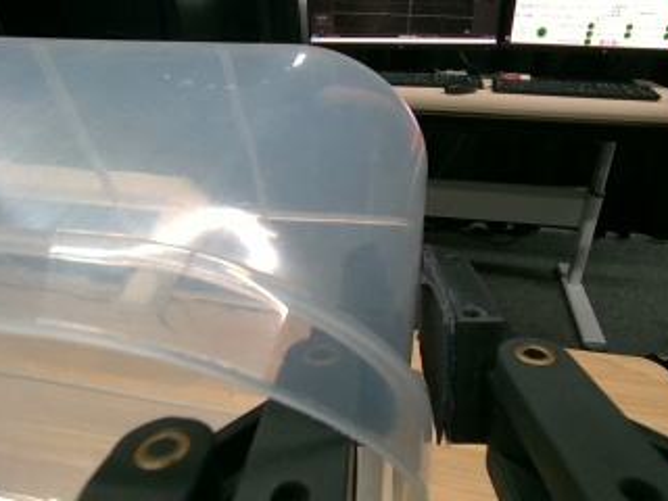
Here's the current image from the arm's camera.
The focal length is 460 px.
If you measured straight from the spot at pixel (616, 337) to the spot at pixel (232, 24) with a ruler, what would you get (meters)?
Approximately 1.787 meters.
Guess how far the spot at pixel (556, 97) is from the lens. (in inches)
Approximately 46.7 inches.
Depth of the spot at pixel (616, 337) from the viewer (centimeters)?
Approximately 146.1 centimeters.
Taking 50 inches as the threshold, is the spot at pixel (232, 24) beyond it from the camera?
Yep.
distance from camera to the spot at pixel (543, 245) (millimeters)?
Approximately 2006 millimeters.
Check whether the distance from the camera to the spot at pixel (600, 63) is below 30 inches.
Nope.
